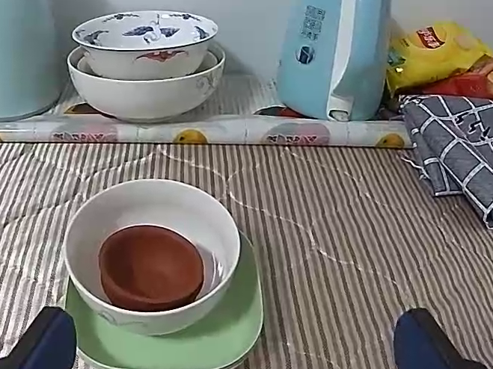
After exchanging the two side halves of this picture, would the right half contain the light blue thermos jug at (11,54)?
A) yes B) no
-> A
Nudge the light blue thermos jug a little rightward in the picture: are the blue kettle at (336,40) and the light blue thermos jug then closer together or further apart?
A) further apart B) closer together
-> B
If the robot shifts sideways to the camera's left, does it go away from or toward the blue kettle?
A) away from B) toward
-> A
